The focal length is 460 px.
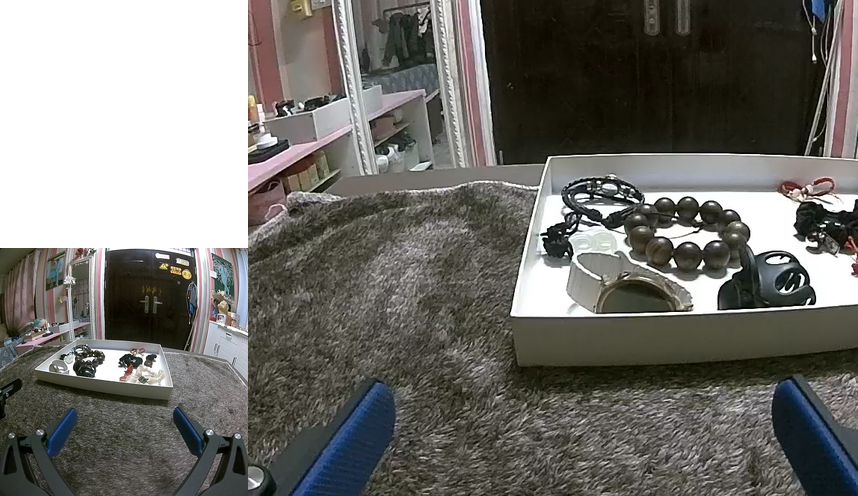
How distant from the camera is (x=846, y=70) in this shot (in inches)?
59.12

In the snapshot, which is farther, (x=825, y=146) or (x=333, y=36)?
(x=825, y=146)

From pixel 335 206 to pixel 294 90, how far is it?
151.1 centimetres

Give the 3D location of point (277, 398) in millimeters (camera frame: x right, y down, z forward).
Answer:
(-153, 82, 213)

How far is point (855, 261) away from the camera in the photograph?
294mm

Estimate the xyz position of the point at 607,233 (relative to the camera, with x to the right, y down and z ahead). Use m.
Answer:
(0.040, -0.010, 0.335)

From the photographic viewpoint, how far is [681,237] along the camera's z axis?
1.127 ft

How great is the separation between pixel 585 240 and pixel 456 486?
0.648 feet

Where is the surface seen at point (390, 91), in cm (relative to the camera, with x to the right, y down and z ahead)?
(-72.2, -68.9, 186.9)

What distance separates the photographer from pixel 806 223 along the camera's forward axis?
12.79 inches

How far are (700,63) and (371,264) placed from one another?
67.03 inches

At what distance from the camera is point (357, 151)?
159.0 centimetres

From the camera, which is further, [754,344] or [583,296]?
[583,296]

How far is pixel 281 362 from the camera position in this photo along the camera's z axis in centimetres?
23.8

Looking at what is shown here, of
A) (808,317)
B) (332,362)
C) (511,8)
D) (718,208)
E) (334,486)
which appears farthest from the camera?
(511,8)

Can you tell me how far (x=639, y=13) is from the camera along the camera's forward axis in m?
1.620

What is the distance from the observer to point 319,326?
0.882 ft

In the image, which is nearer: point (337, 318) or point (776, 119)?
point (337, 318)

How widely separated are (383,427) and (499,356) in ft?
0.483

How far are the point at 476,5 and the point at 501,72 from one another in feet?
0.993

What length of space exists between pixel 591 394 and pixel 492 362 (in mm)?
57

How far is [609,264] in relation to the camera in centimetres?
25.2

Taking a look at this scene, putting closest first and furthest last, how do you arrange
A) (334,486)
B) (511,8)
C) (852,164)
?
1. (334,486)
2. (852,164)
3. (511,8)
